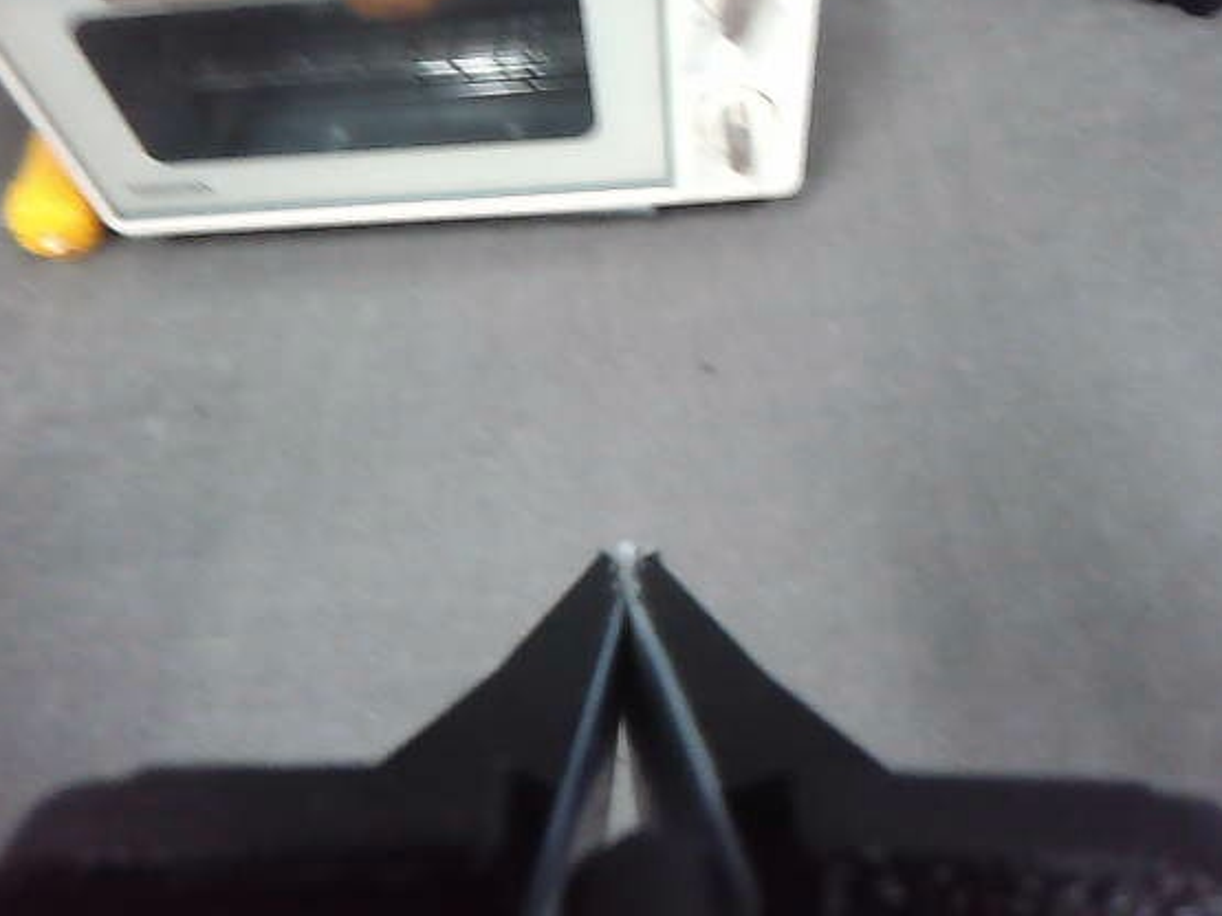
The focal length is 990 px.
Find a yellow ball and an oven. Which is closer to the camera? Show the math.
Yellow ball: at (49, 208), depth ≈ 51.6 cm
Oven: at (388, 45), depth ≈ 43.2 cm
Depths: 43.2 < 51.6
Closer: oven
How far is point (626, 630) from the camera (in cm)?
11.1
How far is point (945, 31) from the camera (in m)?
0.609
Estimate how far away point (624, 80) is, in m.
0.446
